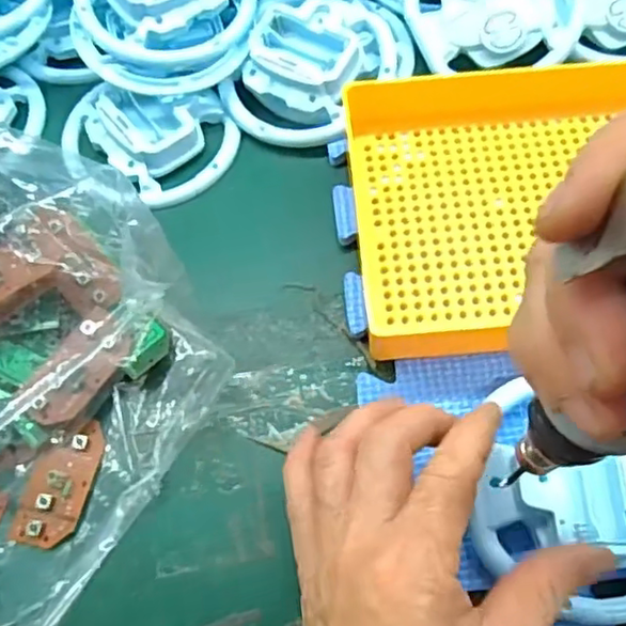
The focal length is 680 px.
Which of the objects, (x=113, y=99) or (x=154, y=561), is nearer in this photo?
(x=154, y=561)

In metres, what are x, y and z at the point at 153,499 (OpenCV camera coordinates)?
(-0.074, 0.086, 0.312)

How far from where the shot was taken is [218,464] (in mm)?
318

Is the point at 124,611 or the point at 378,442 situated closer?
the point at 378,442

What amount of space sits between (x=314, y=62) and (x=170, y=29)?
0.281 feet

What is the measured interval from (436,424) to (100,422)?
164mm

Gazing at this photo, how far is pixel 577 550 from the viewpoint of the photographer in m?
0.236

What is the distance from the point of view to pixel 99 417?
0.329 metres

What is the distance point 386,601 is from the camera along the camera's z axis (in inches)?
8.45

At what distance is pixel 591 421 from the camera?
6.06 inches

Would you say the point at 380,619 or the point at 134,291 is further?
the point at 134,291

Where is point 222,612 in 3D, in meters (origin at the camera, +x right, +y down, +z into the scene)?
(-0.038, 0.128, 0.286)

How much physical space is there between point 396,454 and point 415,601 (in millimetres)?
53

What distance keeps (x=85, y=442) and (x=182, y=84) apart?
0.688 feet

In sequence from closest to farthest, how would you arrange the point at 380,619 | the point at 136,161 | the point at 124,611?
the point at 380,619 → the point at 124,611 → the point at 136,161

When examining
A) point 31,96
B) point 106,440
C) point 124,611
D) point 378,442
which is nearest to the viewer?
point 378,442

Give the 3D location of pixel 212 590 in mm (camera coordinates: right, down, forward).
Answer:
(-44, 120, 291)

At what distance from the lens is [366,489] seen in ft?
0.794

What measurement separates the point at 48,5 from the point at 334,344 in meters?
0.284

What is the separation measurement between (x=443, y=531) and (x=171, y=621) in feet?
0.445

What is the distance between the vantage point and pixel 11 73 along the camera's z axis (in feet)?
1.432

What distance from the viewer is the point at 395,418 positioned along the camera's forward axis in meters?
0.261

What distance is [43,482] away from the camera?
31.3cm
